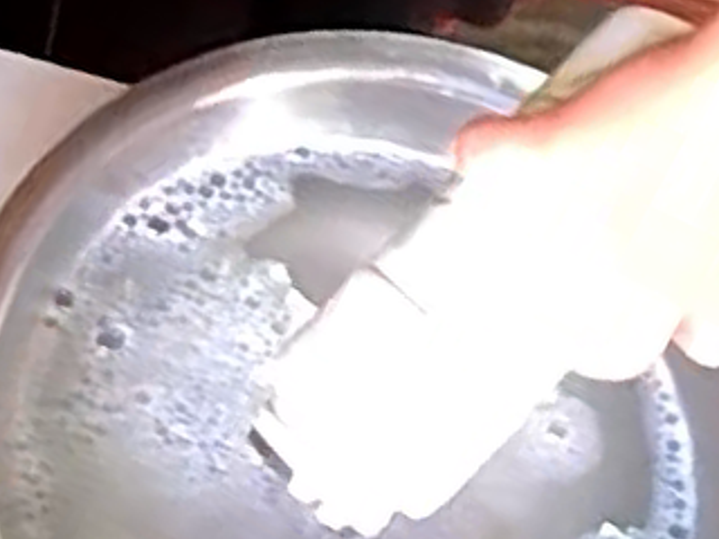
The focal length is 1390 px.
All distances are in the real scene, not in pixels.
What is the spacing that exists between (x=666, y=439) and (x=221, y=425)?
0.599 ft

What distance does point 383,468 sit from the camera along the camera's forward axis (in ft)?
1.580

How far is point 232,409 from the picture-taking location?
576mm

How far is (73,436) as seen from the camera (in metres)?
0.560

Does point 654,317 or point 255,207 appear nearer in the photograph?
point 654,317

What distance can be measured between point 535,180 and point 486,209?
0.068 ft

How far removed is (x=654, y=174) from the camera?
1.436 feet

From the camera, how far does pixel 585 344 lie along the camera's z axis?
479mm

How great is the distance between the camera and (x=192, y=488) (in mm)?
562

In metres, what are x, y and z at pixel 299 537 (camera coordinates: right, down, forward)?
(-0.025, 0.106, 0.560)

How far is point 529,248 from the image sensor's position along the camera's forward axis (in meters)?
0.468

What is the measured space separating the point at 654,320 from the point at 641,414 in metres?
0.142

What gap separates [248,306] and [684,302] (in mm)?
197

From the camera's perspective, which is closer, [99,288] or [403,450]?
[403,450]

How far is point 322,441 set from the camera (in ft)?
1.572

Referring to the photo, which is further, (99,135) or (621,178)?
(99,135)

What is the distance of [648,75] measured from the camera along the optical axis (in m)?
0.423

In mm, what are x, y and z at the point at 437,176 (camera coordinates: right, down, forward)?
(33, -42, 631)

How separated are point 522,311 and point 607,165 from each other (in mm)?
63

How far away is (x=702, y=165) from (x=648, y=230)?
0.096 ft

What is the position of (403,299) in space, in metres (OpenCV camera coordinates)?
(0.014, 0.010, 0.479)
